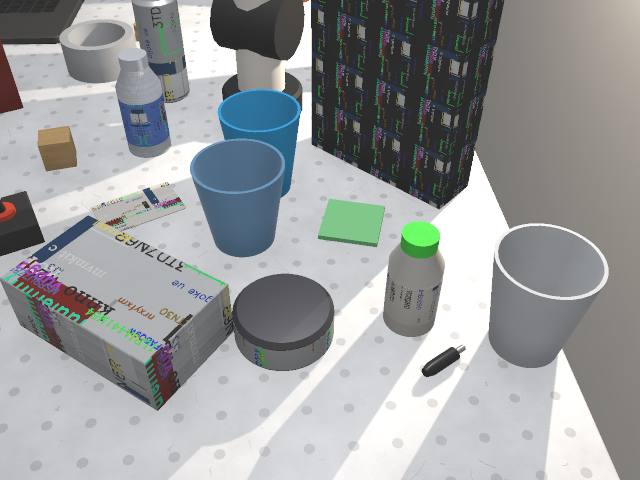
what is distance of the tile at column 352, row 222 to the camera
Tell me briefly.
Around 66.7 cm.
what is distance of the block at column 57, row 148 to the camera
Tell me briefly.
Around 72.4 cm.
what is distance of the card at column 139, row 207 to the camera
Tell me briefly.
Around 69.0 cm.
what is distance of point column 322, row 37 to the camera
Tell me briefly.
Around 68.0 cm.
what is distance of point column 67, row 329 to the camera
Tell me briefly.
Around 51.0 cm.
